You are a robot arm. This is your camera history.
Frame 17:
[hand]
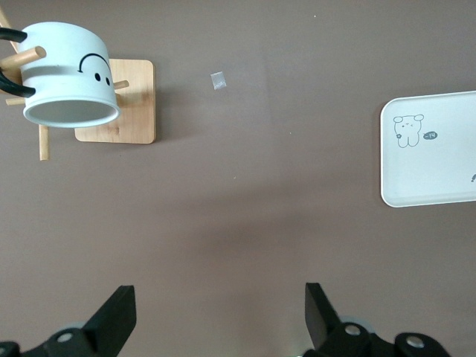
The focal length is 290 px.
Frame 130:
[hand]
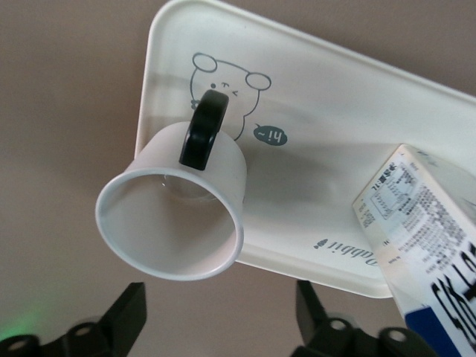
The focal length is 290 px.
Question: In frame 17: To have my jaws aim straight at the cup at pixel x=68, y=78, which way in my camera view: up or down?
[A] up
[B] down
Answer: [A] up

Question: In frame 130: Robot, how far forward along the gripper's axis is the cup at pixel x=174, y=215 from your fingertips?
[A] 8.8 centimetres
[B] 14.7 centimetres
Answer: [A] 8.8 centimetres

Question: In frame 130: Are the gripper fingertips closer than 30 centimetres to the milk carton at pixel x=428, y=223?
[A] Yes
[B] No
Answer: [A] Yes

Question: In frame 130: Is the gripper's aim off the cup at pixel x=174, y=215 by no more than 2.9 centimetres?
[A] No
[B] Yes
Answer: [A] No

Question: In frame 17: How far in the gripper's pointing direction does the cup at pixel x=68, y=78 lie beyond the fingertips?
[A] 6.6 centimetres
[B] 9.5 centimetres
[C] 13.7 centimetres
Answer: [C] 13.7 centimetres

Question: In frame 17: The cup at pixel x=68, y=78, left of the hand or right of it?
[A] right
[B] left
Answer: [B] left

